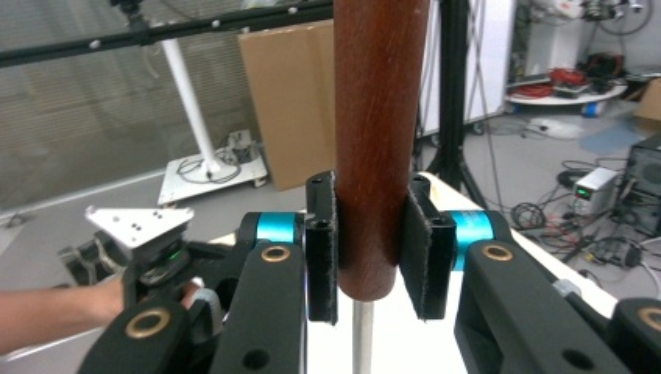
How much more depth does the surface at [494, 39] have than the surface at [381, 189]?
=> 2.07 m
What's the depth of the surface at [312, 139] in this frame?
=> 2.07 m
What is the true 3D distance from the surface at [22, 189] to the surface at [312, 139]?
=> 2.12 m
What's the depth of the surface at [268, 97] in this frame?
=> 1.90 m
